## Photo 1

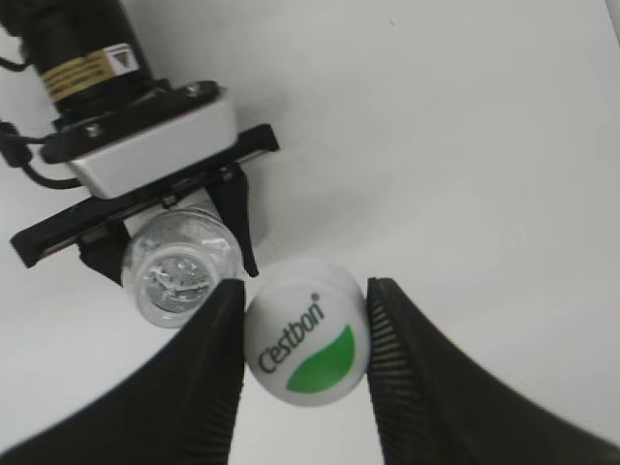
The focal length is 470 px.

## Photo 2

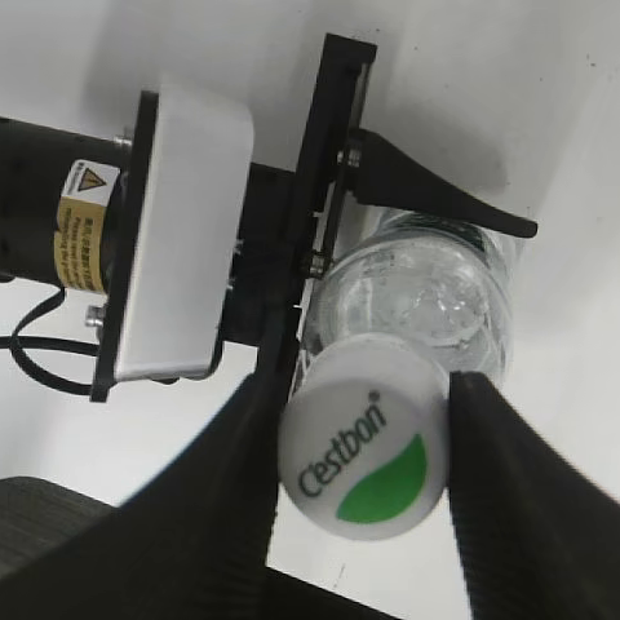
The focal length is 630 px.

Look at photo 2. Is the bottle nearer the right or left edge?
right
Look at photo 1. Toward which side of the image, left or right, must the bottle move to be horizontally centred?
right
